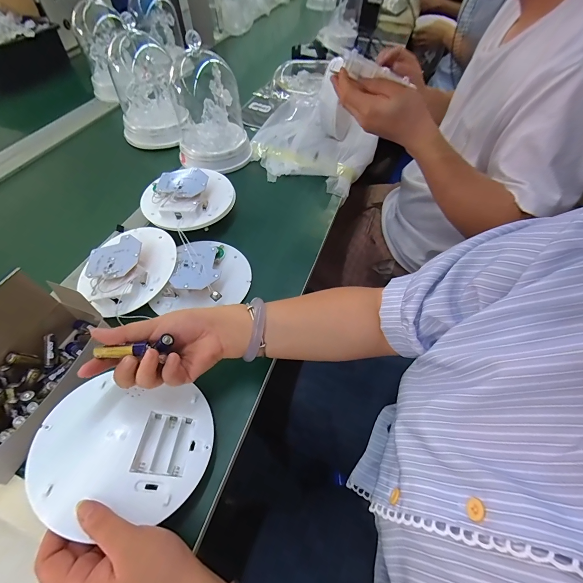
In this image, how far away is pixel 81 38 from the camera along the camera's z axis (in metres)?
0.669

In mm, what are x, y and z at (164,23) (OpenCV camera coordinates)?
(-342, -722, 789)

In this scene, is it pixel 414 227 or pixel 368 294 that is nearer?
pixel 368 294

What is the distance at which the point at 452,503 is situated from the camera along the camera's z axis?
201 mm

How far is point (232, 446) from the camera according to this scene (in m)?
0.329

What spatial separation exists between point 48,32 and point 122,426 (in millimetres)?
1063

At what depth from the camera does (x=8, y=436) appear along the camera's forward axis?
27.5 cm

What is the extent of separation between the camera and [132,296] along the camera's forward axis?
392 millimetres

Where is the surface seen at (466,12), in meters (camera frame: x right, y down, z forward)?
(0.504, -0.805, 0.842)

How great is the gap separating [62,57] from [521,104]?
1113 millimetres

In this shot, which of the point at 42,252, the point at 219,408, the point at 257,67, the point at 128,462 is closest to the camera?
the point at 128,462

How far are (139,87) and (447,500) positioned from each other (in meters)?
0.780

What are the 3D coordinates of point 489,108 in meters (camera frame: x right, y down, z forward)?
(0.294, -0.271, 0.433)

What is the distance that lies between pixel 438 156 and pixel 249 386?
1.285 feet

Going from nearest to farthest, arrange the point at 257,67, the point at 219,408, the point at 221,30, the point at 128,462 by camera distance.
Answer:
the point at 128,462, the point at 219,408, the point at 221,30, the point at 257,67

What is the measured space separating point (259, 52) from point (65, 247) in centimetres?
125.9

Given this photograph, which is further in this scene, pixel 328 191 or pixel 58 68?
pixel 58 68

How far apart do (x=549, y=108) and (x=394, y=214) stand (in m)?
0.362

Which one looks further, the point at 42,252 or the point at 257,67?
the point at 257,67

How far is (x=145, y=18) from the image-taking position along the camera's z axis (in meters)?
0.795

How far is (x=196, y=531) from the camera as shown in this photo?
10.62 inches

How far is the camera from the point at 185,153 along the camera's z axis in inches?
22.76

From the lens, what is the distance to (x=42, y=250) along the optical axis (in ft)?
2.069
